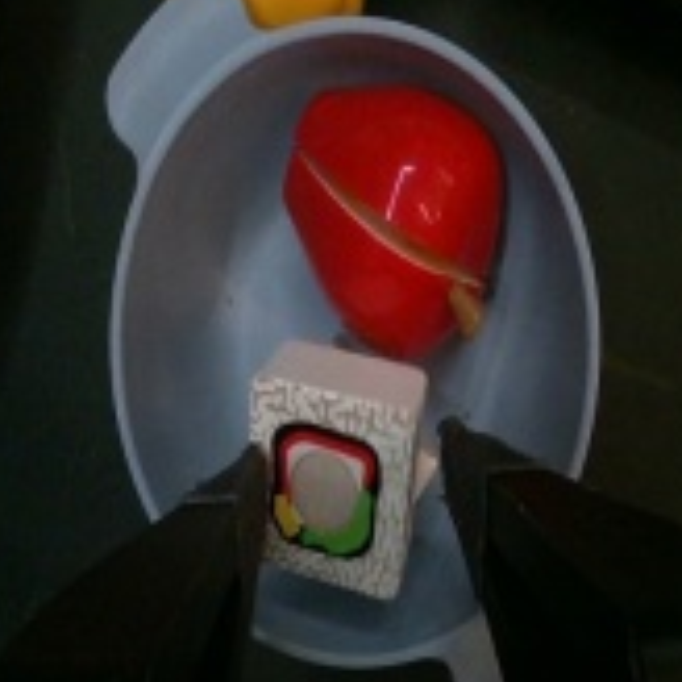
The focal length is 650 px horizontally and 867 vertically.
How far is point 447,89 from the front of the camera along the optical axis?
0.172 meters

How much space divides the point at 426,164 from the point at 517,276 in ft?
0.151

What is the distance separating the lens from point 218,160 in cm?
18.1

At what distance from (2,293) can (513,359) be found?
0.576 feet

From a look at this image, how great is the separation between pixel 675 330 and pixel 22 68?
228 mm

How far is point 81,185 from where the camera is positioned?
225mm

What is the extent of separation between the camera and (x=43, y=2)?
8.75 inches

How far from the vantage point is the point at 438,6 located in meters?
0.211

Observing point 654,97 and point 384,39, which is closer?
point 384,39

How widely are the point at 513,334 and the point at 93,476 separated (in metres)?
0.149

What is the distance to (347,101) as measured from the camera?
0.175 m

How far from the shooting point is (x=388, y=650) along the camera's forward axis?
0.549 ft

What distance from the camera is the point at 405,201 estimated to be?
163 millimetres

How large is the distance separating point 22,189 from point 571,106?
7.33 inches

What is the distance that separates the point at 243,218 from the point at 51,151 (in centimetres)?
7.6

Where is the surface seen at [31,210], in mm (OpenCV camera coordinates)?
(-108, -34, 227)

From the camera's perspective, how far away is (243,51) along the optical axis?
164 millimetres

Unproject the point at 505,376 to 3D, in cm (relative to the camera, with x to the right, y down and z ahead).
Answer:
(4.9, 0.8, 19.4)

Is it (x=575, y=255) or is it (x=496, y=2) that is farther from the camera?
(x=496, y=2)

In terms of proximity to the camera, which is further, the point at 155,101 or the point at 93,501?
the point at 93,501

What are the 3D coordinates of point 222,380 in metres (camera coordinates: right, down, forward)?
(-0.037, 0.009, 0.203)
